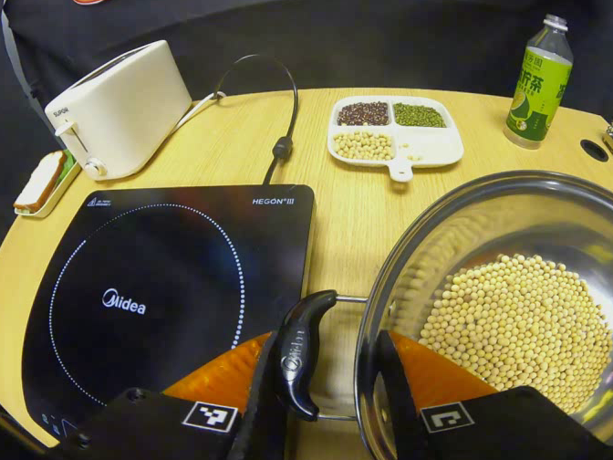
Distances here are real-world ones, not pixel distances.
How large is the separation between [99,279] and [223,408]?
0.183 meters

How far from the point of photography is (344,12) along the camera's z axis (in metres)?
0.345

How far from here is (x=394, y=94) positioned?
37.6cm

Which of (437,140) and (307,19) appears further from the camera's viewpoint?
(307,19)

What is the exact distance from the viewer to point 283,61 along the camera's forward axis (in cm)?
43.5

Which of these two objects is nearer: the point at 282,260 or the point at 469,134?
the point at 282,260

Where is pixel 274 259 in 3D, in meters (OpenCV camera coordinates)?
(-0.021, 0.022, 0.187)

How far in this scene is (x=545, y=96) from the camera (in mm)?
204

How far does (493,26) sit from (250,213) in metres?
0.536

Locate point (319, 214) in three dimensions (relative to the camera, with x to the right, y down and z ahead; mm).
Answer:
(12, -15, 259)

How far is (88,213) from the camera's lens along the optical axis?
9.58 inches

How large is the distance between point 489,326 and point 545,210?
0.106 metres

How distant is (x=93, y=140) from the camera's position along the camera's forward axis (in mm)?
274

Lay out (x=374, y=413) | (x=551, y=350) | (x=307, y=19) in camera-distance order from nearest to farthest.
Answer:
(x=374, y=413) → (x=551, y=350) → (x=307, y=19)

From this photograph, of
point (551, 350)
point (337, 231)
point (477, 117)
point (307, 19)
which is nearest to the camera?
point (551, 350)

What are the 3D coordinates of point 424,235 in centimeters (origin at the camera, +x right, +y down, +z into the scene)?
(6.6, 0.4, 15.4)

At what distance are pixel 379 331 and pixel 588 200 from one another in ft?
0.620

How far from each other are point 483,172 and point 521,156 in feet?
0.229

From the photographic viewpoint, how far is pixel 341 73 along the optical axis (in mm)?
447

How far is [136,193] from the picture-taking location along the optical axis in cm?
24.8

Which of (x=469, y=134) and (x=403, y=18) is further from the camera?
(x=403, y=18)

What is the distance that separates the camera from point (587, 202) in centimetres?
14.0

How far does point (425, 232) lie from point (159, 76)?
422 mm
